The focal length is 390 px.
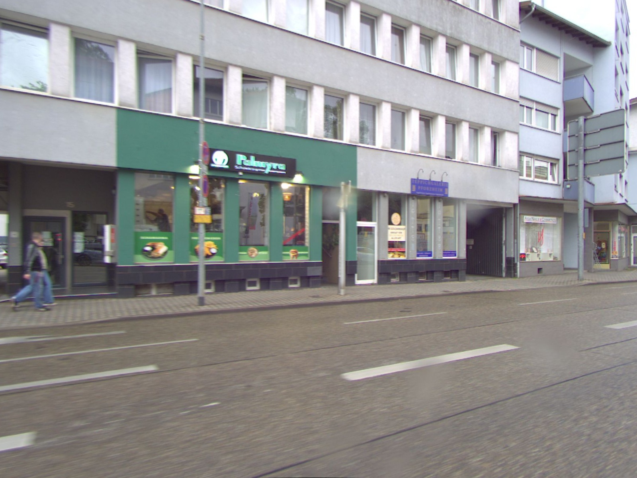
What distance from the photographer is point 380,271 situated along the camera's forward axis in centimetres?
1572

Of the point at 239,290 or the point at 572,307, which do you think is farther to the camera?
the point at 239,290

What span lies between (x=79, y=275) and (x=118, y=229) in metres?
4.34

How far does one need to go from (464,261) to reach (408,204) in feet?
25.4

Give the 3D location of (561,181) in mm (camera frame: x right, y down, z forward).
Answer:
(13726, -3109, 22291)

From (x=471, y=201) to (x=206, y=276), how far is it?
1318 cm

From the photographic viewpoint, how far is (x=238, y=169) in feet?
40.6

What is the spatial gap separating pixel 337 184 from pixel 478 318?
7.58m

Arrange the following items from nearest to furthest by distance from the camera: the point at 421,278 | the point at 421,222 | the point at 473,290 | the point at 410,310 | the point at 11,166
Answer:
the point at 410,310
the point at 11,166
the point at 473,290
the point at 421,278
the point at 421,222

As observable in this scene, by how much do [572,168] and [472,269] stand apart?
699 cm

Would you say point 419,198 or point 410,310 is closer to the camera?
point 410,310

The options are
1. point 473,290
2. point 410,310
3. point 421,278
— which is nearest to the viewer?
point 410,310

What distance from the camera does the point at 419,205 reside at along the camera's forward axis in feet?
65.6

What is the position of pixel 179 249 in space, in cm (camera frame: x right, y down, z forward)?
(-417, 30, 1169)

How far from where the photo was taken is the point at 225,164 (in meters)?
12.0

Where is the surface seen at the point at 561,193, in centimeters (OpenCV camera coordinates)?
(1371, -246, 2229)

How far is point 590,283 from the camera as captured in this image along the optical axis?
17294 mm

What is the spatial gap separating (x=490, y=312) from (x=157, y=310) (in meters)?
7.77

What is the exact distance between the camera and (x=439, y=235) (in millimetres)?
17275

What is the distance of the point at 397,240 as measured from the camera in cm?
1798

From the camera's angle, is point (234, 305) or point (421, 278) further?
point (421, 278)

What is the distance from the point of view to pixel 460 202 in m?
18.0

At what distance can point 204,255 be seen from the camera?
477 inches
